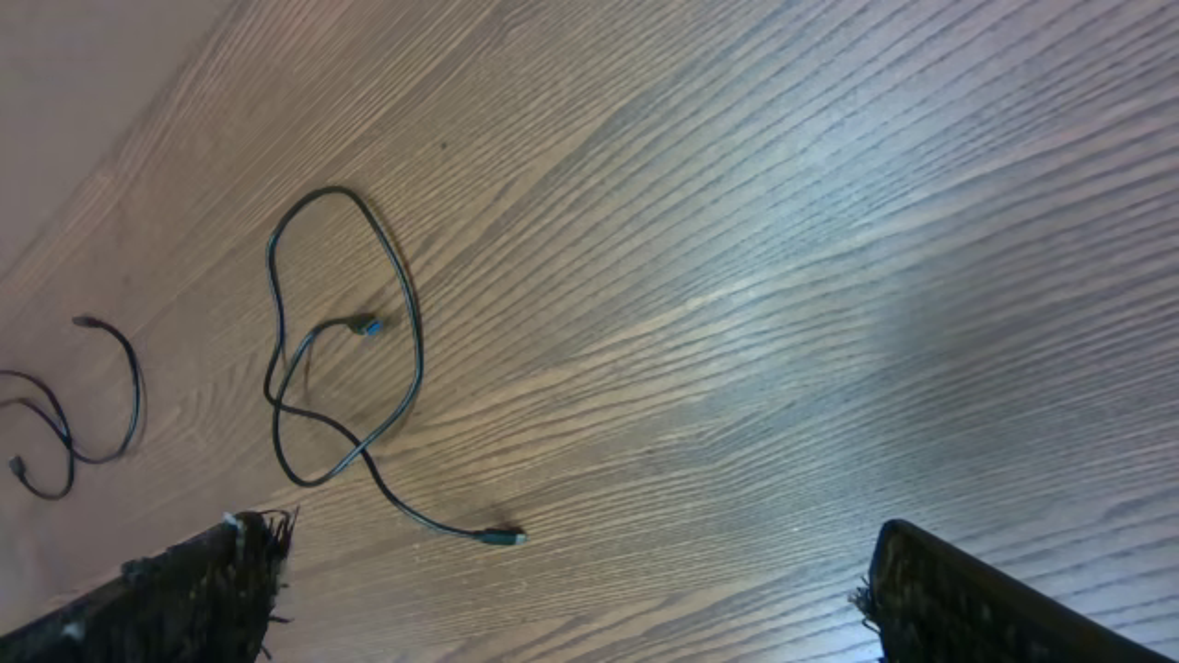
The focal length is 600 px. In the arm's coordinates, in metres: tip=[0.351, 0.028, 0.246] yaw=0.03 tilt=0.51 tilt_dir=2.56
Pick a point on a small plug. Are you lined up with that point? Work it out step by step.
Small plug: pixel (498, 536)
Where the gripper would land: (785, 332)
Error right in the image ~ -0.188 m
Error up in the image ~ -0.159 m
Image right, in the arm's axes = (cos(yaw), sin(yaw)) = (cos(0.03), sin(0.03)) = (1.000, 0.030)
Image up, in the arm's axes = (-sin(yaw), cos(yaw)) = (-0.030, 1.000)
Move = error right * image right + error up * image up = -0.188 * (1.000, 0.030) + (-0.159) * (-0.030, 1.000) = (-0.183, -0.165) m
Target = tip + move = (0.351, 0.028) + (-0.183, -0.165) = (0.168, -0.137) m
Distance to move = sqrt((-0.183)**2 + (-0.165)**2) = 0.246 m
Lined up (within 0.02 m)? 0.246 >= 0.02, so no
